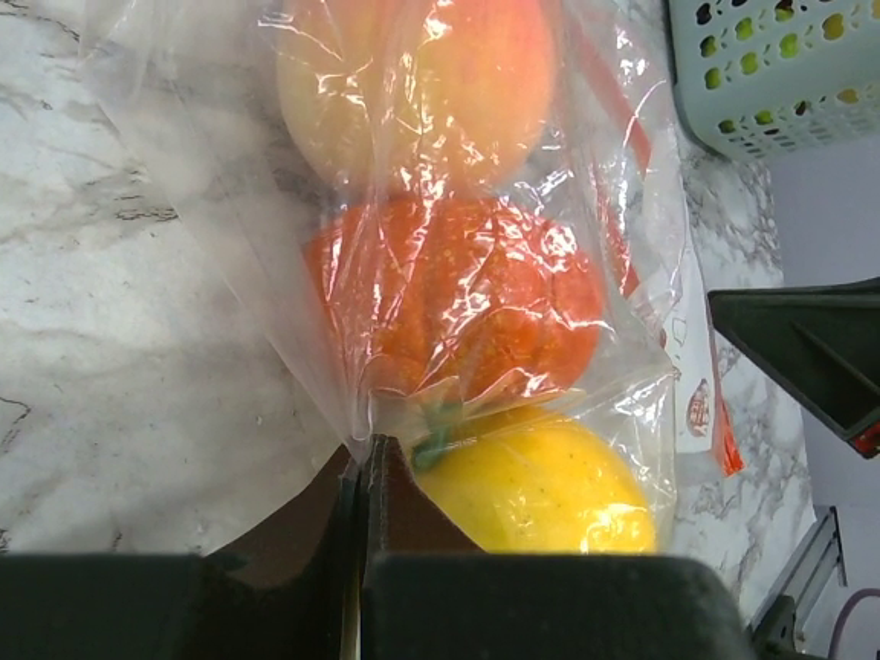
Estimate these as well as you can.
Of the two sideways gaps around the teal basket seen at column 776, row 77, is the gap to the left border the smaller one?
No.
If the robot was trying to centre the teal basket seen at column 776, row 77, did its aim overshoot to the left?
Yes.
